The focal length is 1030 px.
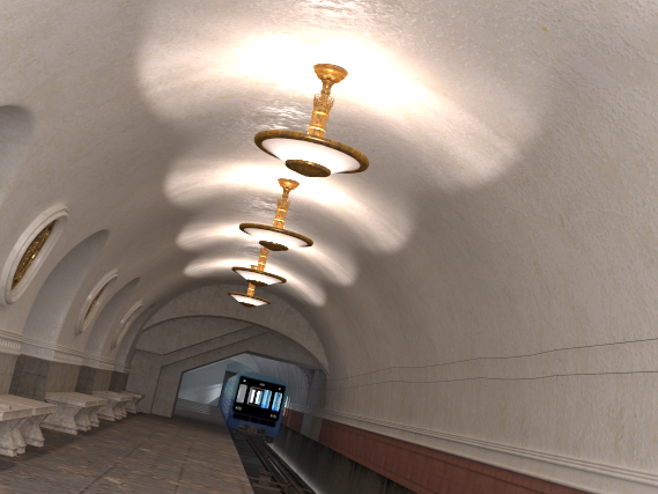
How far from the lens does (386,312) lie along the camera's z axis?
682 inches

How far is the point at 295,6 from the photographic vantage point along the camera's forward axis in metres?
7.65

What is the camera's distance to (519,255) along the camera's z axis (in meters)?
9.89

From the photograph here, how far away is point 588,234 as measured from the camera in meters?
8.20

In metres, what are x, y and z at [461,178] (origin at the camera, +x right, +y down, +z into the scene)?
(1.28, -0.65, 9.98)

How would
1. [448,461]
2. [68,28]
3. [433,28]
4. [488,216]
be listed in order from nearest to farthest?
[68,28] → [433,28] → [488,216] → [448,461]

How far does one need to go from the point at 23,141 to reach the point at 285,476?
21667mm

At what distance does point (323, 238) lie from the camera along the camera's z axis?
16.9 metres

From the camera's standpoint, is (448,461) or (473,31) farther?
(448,461)

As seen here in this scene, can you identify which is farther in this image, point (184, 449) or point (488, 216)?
point (184, 449)

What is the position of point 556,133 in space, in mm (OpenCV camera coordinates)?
(1680, -831, 7669)

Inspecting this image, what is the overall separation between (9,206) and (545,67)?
4900mm

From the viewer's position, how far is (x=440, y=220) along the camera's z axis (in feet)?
37.8

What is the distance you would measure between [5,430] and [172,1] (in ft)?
16.7

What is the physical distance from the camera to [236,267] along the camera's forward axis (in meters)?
18.1

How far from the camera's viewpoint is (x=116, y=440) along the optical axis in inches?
615

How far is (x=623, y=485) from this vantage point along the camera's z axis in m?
7.76

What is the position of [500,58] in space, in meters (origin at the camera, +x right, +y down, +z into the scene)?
(1.21, -1.32, 7.36)

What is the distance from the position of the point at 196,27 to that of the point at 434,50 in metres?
1.81

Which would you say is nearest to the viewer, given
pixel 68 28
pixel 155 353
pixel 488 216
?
pixel 68 28

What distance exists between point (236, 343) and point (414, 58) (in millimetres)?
22613

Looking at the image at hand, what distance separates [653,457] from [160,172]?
7067mm
